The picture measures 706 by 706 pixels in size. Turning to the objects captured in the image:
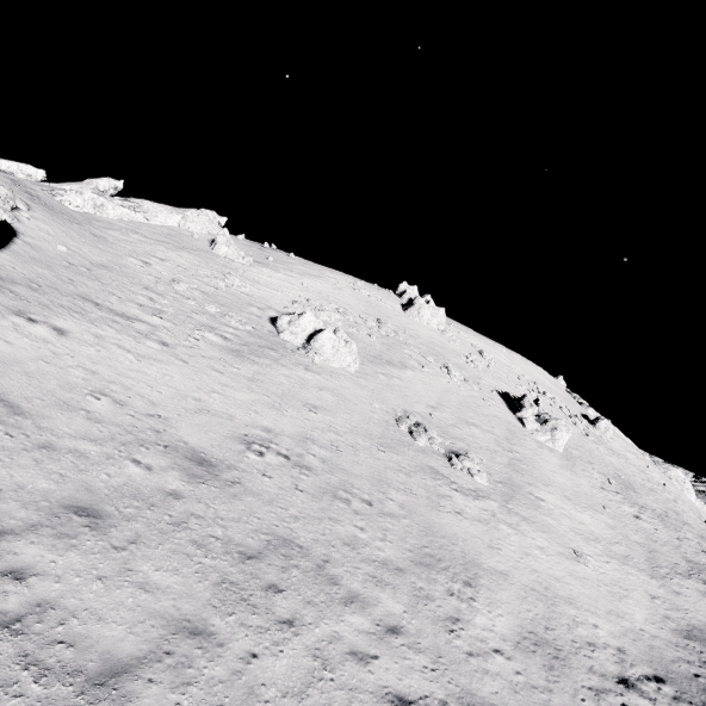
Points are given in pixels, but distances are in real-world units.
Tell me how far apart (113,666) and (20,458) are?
20.7 ft

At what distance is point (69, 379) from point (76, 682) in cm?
1080

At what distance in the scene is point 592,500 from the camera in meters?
30.3

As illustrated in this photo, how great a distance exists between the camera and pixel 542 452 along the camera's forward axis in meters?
34.4

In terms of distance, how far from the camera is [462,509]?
19616mm

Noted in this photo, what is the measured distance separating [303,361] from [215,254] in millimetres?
22343

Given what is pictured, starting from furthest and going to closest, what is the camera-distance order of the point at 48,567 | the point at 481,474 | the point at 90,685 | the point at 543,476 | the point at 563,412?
the point at 563,412
the point at 543,476
the point at 481,474
the point at 48,567
the point at 90,685

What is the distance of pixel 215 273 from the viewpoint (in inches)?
1406

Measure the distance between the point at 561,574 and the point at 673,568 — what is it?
44.1ft

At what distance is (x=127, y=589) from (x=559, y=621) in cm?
1617

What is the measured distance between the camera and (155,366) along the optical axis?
59.3 ft

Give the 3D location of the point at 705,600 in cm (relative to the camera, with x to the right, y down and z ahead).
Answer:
(2114, 1489, 2277)

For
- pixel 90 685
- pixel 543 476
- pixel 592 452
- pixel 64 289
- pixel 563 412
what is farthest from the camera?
pixel 563 412

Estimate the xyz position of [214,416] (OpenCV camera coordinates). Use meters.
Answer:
(-6.11, 2.83, 16.57)

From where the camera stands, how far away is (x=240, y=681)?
787 cm

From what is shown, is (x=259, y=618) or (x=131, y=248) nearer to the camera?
(x=259, y=618)

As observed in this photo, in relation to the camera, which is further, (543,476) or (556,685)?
(543,476)

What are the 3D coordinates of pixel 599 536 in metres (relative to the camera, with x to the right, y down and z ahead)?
(16.18, 12.08, 24.97)

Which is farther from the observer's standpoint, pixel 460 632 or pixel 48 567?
pixel 460 632

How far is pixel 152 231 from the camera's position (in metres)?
41.2

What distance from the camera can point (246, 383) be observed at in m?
20.6

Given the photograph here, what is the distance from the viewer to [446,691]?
9.96 m

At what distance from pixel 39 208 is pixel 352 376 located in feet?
87.9
